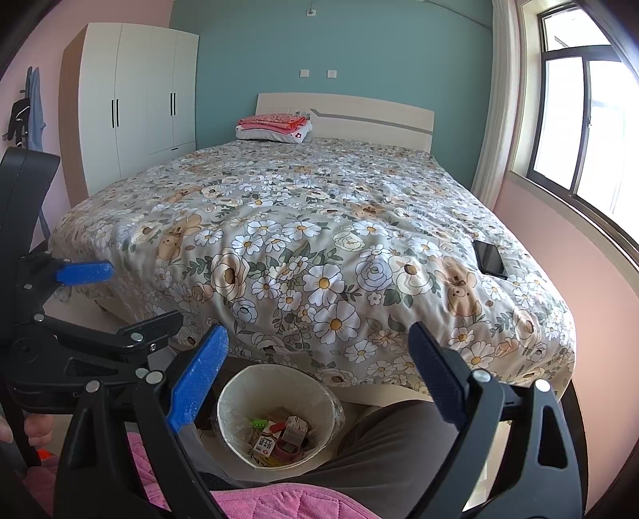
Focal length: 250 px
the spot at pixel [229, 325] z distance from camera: 0.448 m
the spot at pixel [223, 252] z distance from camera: 0.445 m
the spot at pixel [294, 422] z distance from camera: 0.592 m
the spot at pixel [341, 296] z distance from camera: 0.399 m
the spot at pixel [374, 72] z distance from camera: 1.789 m
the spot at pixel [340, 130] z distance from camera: 2.118 m
